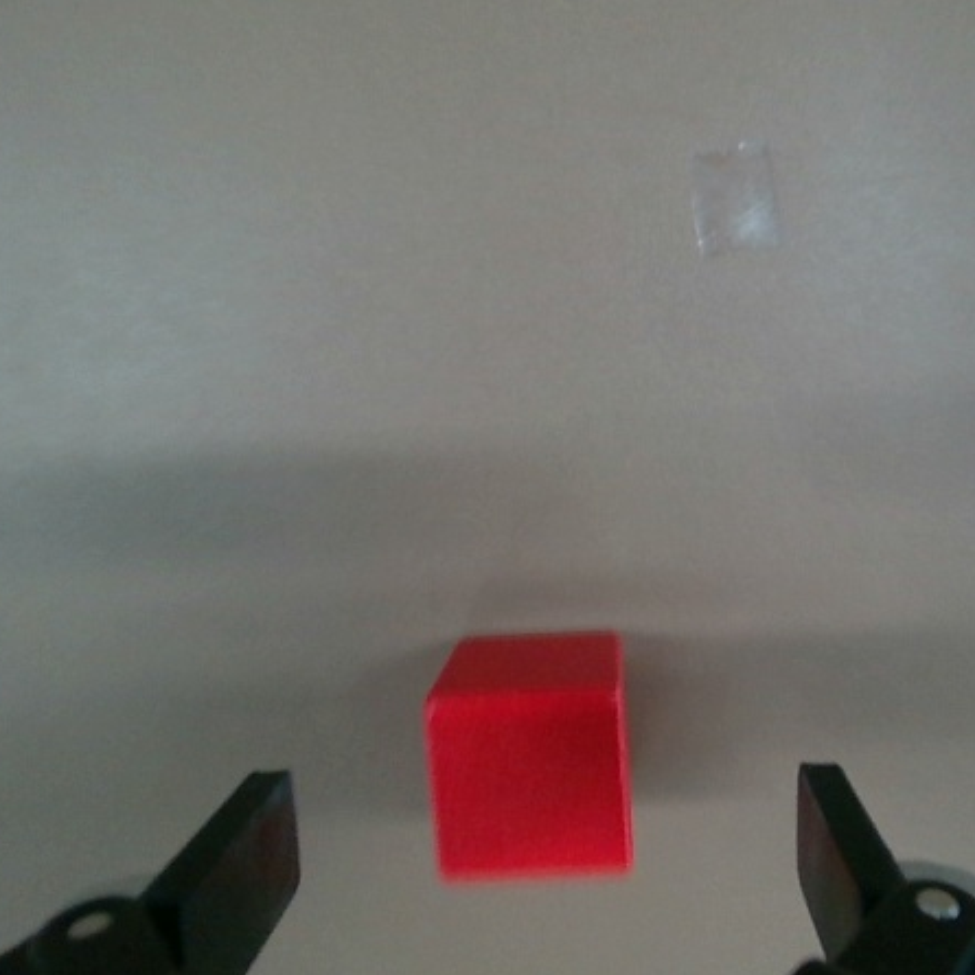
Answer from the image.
(1) Judging by the image, how wide do you think the red block seen at x=526, y=715 is?
Solution: approximately 4.8cm
